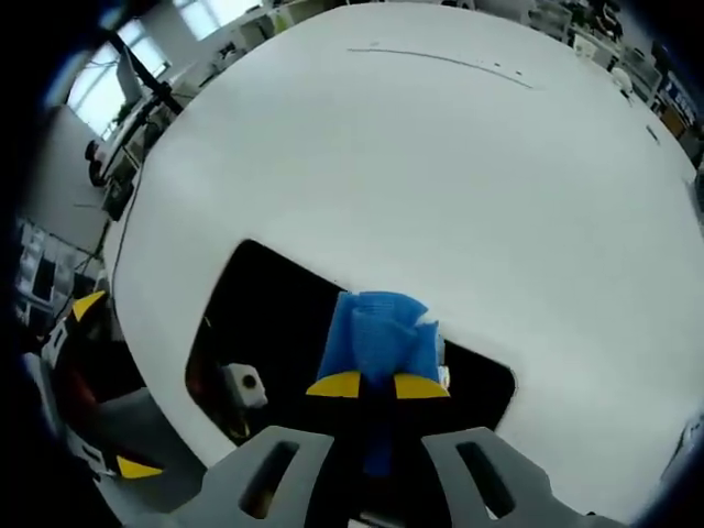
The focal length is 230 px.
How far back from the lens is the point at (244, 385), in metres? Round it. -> approximately 0.14 m
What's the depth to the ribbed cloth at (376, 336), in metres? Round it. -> approximately 0.10 m
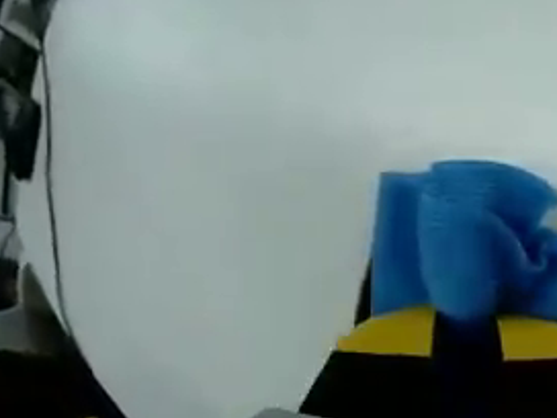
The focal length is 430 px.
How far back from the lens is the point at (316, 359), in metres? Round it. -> approximately 0.18 m
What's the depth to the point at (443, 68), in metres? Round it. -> approximately 0.14 m
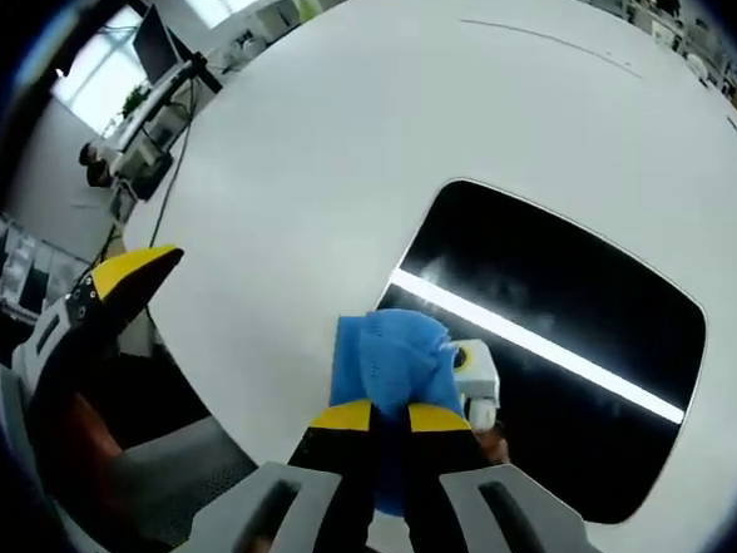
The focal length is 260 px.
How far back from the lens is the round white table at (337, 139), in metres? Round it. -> approximately 0.20 m
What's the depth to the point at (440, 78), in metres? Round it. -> approximately 0.20 m
